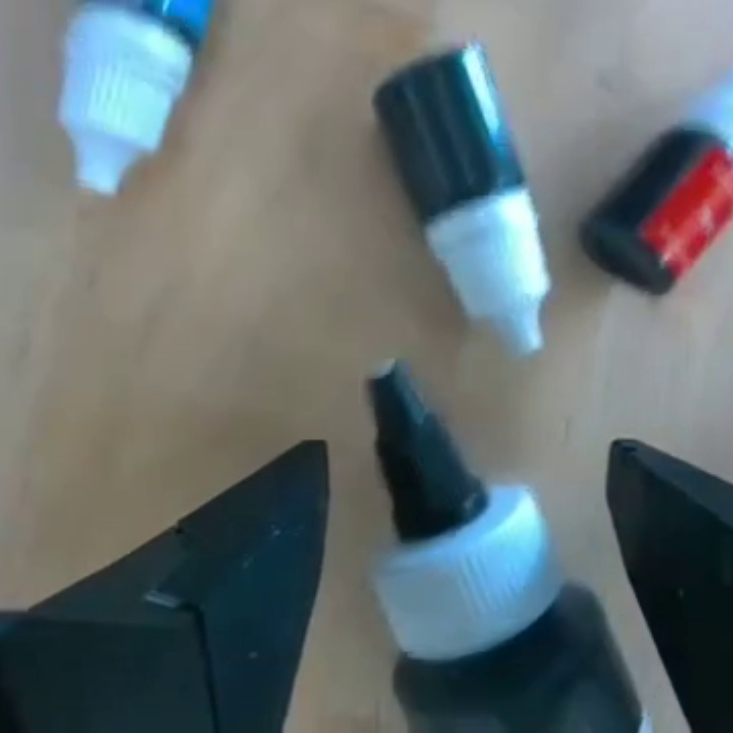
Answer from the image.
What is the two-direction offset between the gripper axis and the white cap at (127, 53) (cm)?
Left by 5.3 cm, up by 6.4 cm.
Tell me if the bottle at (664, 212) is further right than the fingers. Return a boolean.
True
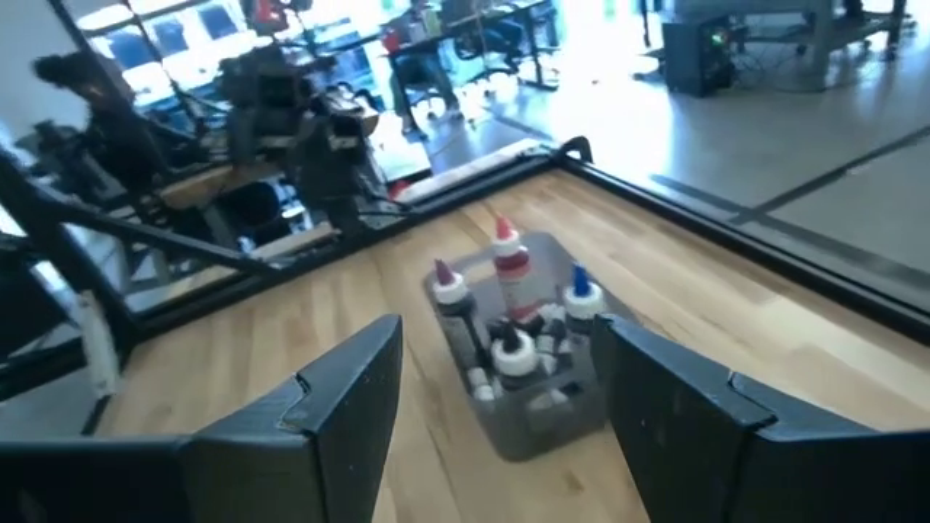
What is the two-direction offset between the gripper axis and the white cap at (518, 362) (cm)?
Right by 2.5 cm, down by 11.9 cm.
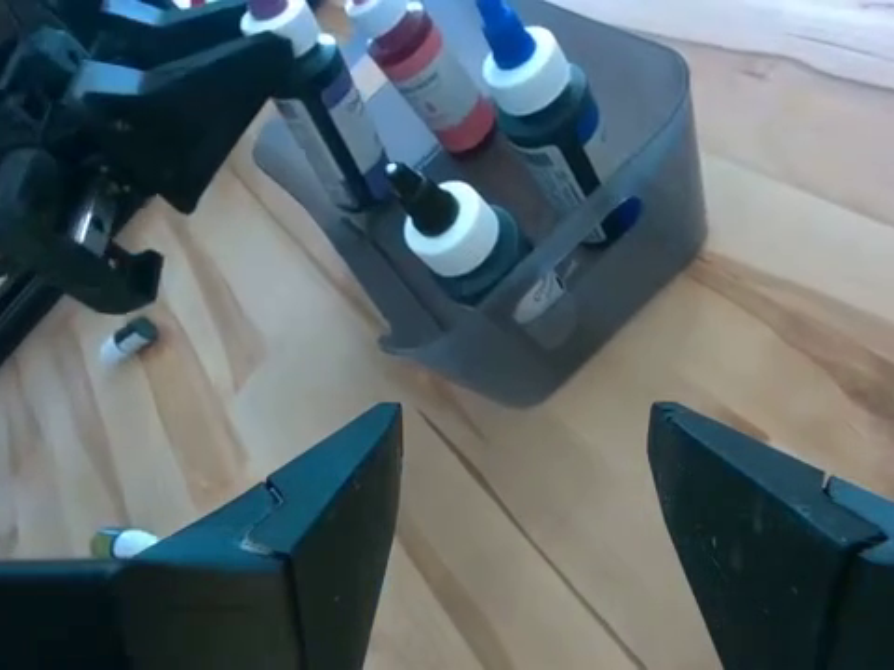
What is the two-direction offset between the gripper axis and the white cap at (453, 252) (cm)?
Left by 2.0 cm, up by 1.4 cm.
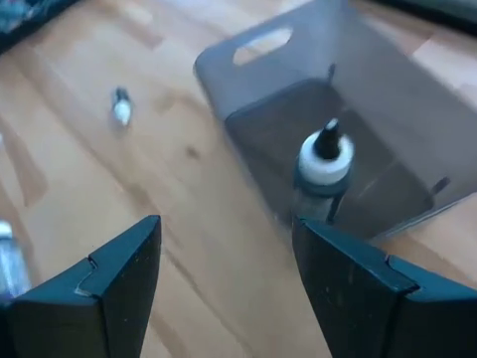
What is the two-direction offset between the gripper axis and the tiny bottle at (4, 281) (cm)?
Left by 17.4 cm, down by 11.6 cm.
